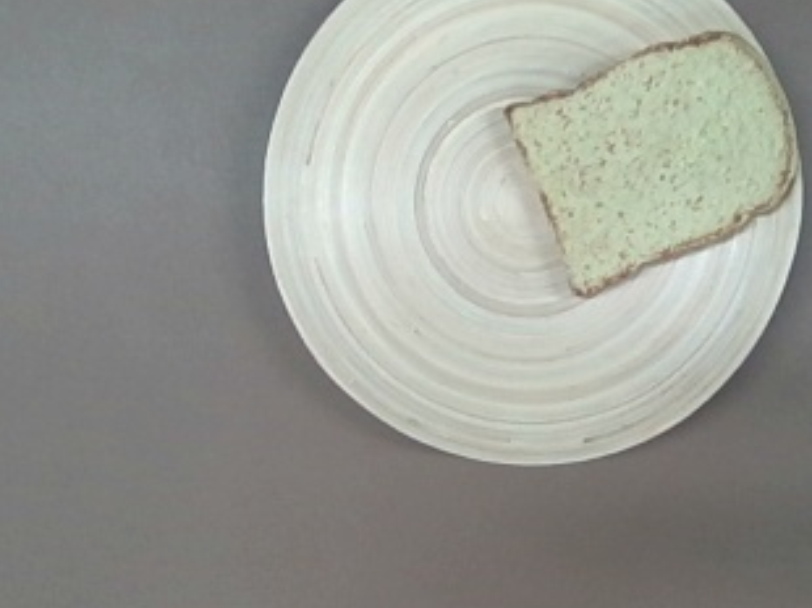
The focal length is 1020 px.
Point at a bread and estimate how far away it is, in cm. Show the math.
Position in the image: (661, 153)
Opposite edges: (542, 204), (784, 102)
Span in the image = sqrt((784 - 542)^2 + (204 - 102)^2) = 263 px
Real span ≈ 14.1 cm
Depth = focal length * real span / span in the image = 1020 * 14.1 / 263 = 54.7 cm
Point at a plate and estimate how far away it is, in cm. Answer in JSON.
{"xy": [428, 297], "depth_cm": 60.8}
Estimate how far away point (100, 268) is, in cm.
61.9
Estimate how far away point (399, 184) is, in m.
0.598
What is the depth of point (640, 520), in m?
0.644
